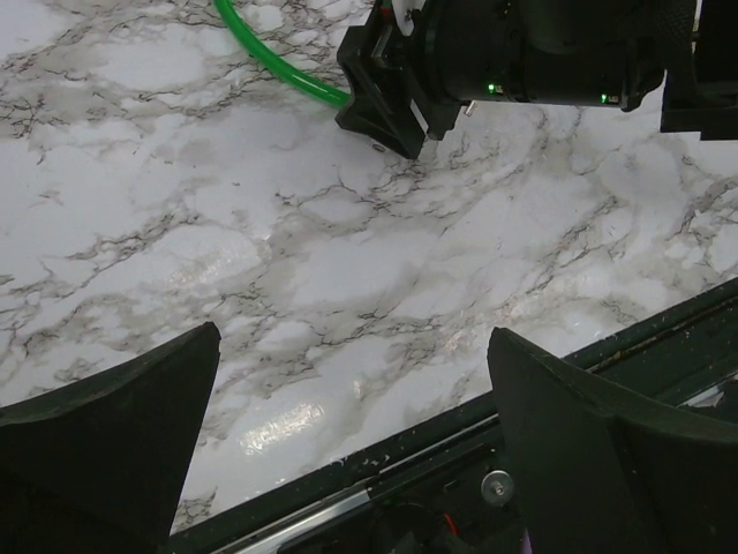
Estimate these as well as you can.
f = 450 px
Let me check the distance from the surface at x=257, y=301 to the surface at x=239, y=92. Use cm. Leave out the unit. 16.9
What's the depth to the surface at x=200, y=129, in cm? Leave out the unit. 35.7
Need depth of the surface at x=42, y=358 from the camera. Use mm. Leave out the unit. 336
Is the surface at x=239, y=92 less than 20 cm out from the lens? No
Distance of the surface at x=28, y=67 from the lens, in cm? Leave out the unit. 33.8
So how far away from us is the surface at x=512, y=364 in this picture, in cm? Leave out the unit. 12.6
